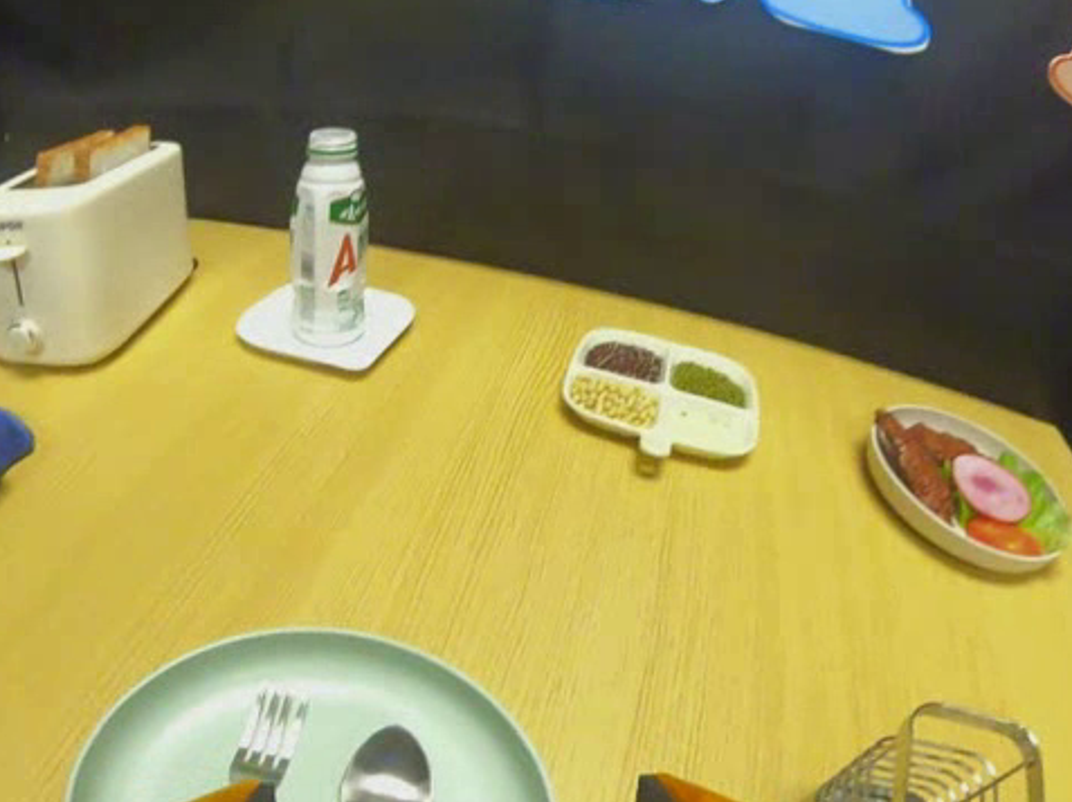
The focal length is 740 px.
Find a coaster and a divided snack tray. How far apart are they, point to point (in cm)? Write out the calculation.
Coaster: at (270, 320), depth ≈ 61.0 cm
Divided snack tray: at (641, 409), depth ≈ 53.1 cm
Gap across the image ≈ 31.9 cm
Depth gap = 61.0 − 53.1 = 7.9 cm
Distance = √(gap across the image² + depth gap²) = √(31.9² + 7.9²) = 32.9 cm
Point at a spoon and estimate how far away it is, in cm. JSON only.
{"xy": [380, 796], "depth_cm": 28.5}
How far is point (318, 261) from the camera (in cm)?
53.2
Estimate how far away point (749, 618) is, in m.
0.391
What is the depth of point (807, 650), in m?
0.373
